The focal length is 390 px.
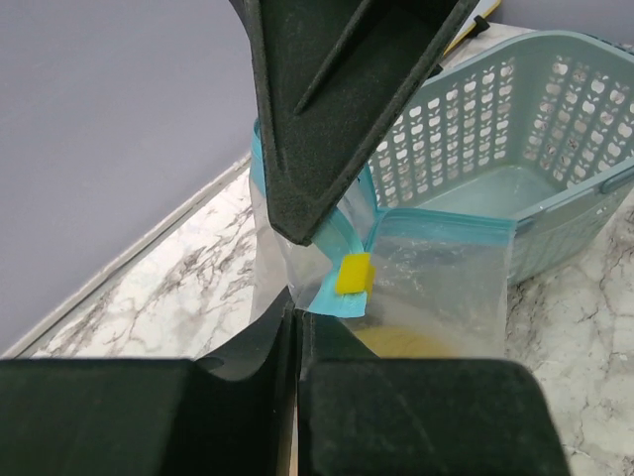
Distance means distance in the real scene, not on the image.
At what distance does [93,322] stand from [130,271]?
0.087 metres

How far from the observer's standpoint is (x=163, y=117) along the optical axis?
55.6cm

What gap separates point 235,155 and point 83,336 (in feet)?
1.191

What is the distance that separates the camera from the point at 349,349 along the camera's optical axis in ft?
0.274

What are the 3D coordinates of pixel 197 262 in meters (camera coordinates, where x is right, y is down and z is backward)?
(-0.177, 0.027, -0.557)

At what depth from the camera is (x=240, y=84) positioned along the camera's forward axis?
61.7 cm

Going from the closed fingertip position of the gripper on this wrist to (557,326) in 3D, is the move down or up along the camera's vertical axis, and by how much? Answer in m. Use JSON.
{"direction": "down", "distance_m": 0.066}

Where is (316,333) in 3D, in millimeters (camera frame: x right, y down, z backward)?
(-1, 22, -94)

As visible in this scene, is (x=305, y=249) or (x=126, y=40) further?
(x=126, y=40)

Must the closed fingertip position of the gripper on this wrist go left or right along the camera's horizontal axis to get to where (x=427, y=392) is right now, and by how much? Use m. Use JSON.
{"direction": "right", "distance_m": 0.016}

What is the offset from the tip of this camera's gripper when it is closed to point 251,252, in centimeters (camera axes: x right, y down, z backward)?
(-9.0, -0.6, -39.4)

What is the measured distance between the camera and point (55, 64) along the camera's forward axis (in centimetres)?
44.1

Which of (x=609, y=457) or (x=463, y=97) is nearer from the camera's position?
(x=609, y=457)

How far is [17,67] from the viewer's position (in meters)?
0.419

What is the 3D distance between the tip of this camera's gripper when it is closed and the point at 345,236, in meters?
0.038

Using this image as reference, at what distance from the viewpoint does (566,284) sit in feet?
1.351

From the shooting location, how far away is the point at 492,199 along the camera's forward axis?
491 millimetres

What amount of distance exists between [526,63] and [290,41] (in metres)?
0.402

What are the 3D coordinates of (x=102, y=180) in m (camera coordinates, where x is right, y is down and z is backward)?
(-0.305, -0.087, -0.539)

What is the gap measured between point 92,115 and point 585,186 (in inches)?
21.35

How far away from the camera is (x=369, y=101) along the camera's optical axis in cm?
10.7

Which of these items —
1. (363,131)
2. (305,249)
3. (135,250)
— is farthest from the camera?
(135,250)

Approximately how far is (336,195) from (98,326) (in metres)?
0.544

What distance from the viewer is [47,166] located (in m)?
0.482

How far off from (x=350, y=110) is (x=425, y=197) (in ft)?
1.387

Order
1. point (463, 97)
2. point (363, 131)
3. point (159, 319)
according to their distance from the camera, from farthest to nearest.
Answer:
1. point (159, 319)
2. point (463, 97)
3. point (363, 131)

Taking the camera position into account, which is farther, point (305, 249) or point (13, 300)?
point (13, 300)
